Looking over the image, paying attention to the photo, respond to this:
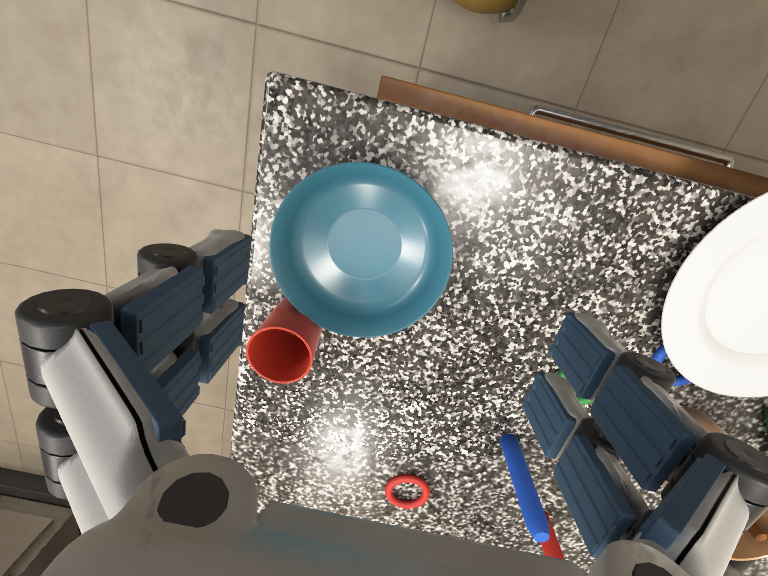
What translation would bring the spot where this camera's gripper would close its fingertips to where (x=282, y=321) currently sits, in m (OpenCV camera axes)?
(-0.105, 0.017, 0.219)

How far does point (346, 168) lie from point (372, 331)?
17.0 cm

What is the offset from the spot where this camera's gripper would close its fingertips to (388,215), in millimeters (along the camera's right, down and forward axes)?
(-1, -92, 243)

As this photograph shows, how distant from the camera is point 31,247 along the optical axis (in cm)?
142.3

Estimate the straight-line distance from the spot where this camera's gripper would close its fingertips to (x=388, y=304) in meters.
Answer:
0.273

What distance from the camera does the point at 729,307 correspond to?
417 millimetres

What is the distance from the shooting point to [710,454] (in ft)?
0.270

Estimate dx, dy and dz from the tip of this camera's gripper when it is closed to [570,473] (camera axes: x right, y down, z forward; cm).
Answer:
(5.4, 4.4, -2.9)

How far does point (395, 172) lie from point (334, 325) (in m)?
0.173

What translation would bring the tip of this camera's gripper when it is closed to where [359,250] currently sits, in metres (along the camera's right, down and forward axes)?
(-0.032, -0.057, 0.261)

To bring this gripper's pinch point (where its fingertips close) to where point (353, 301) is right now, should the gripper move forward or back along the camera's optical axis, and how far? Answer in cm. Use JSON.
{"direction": "forward", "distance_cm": 27.6}

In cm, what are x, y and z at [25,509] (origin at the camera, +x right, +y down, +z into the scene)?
(-174.5, 107.8, 181.8)

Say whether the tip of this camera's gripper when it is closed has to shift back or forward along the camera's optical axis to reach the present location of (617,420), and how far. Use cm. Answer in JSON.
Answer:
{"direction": "back", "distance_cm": 4.2}

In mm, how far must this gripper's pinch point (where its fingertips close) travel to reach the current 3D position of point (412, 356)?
329

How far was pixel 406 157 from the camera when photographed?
1.230ft

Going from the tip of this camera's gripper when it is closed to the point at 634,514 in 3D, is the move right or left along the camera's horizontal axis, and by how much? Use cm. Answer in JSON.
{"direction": "right", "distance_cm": 6.0}

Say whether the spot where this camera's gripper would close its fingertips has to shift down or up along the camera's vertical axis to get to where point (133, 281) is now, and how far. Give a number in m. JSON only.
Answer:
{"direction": "up", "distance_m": 0.017}

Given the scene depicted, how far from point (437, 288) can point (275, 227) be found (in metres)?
0.171

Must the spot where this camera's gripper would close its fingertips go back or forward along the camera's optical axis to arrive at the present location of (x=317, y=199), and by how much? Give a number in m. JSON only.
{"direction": "forward", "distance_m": 0.231}

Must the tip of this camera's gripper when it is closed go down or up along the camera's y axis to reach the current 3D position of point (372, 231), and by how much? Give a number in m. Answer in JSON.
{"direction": "up", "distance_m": 0.076}
